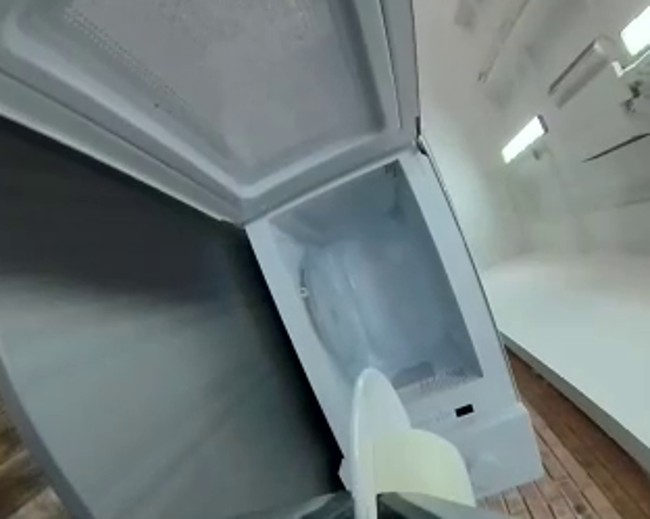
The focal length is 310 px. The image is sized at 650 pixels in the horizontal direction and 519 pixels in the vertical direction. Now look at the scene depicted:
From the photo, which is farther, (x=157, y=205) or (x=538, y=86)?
(x=538, y=86)

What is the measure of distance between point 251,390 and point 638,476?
3.680 ft

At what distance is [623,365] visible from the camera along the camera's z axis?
2.876 ft

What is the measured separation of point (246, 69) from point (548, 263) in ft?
12.730

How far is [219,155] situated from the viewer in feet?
0.981

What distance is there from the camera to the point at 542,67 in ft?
9.803

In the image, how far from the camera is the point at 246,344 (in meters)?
0.325

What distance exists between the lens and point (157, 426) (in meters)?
0.175

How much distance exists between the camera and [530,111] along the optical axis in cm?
364.9

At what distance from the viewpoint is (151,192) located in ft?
0.937

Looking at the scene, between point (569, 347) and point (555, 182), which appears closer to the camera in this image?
point (569, 347)

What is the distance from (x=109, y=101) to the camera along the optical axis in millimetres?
194

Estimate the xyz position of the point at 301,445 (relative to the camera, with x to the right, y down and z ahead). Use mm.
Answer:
(-32, 209, 319)

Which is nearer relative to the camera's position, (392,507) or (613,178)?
(392,507)

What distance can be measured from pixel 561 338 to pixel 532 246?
3.615 meters

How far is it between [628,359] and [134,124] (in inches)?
62.19

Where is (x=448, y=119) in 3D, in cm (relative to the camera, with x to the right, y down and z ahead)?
(181.8, -220.6, 462.0)
